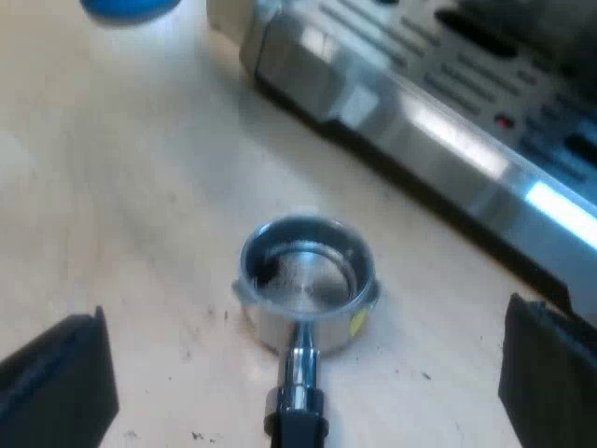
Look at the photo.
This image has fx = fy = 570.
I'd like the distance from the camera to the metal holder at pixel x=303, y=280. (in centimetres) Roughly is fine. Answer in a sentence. The metal holder at pixel x=303, y=280 lies at roughly 27 cm from the camera.
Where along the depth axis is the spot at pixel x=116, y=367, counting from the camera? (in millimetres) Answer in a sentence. The spot at pixel x=116, y=367 appears at a camera distance of 251 mm.
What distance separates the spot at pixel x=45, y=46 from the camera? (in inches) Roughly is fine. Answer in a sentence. The spot at pixel x=45, y=46 has a depth from the camera of 15 in.
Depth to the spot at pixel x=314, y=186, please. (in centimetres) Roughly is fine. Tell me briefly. The depth of the spot at pixel x=314, y=186 is 33 cm.
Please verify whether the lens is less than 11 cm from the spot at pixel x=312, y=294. no
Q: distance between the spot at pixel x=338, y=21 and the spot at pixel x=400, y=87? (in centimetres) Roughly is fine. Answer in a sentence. The spot at pixel x=400, y=87 lies at a distance from the spot at pixel x=338, y=21 of about 6 cm.
